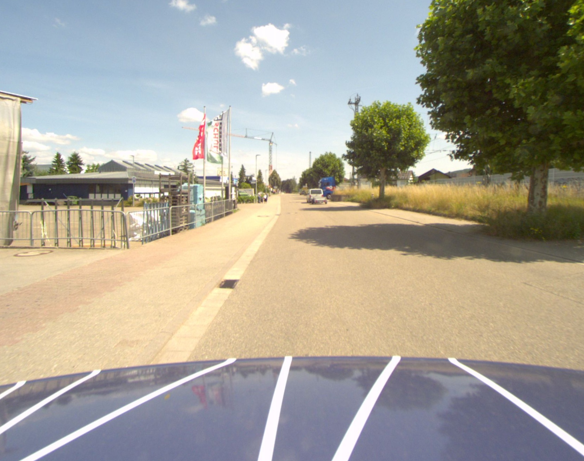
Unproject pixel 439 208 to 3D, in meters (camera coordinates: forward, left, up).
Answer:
(18.95, -8.77, 1.39)

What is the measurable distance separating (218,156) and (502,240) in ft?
69.2

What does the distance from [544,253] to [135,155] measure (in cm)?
4189

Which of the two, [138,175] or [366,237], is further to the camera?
[138,175]

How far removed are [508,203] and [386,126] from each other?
13.8m

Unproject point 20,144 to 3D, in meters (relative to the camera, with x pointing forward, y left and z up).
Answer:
(10.57, 9.27, 2.94)

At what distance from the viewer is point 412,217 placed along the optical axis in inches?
749

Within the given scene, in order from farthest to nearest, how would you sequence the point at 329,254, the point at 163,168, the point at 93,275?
1. the point at 163,168
2. the point at 329,254
3. the point at 93,275

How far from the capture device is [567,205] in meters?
12.0

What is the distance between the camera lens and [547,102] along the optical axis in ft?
23.5

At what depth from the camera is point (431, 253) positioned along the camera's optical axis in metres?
8.86

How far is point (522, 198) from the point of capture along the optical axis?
45.3ft

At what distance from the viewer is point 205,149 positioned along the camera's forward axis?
23.9 meters

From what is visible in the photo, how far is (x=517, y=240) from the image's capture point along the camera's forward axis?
9294 mm

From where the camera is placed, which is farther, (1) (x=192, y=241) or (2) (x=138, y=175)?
(2) (x=138, y=175)

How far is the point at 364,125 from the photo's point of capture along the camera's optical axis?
25365 millimetres

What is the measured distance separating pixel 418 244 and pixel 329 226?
19.2 ft

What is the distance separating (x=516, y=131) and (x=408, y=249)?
4.45 meters

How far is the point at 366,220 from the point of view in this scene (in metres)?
17.9

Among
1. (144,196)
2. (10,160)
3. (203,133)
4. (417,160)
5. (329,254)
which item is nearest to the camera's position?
(329,254)

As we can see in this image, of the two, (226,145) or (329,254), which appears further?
(226,145)

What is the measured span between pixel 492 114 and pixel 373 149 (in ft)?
49.0

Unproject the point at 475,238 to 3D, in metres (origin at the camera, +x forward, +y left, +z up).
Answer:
(10.83, -6.15, -0.25)
